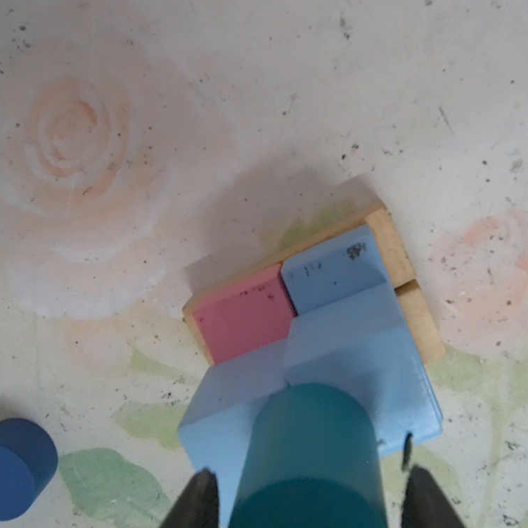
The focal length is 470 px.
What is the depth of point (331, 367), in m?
0.110
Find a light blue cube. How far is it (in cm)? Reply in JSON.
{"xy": [238, 385], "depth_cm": 12.3}
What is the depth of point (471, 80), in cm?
15.4
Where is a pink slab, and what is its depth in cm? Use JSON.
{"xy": [242, 318], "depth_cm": 14.1}
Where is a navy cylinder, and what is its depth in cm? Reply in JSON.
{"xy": [8, 465], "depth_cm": 17.0}
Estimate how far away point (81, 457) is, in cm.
18.6
